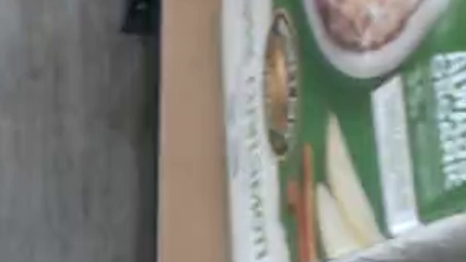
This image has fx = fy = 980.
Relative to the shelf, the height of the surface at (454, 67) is 195 mm.
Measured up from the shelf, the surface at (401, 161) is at 167 mm.
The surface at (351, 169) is 137 mm above the shelf.
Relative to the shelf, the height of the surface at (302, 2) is 110 mm.
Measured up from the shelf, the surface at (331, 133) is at 125 mm.
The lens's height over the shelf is 391 mm.
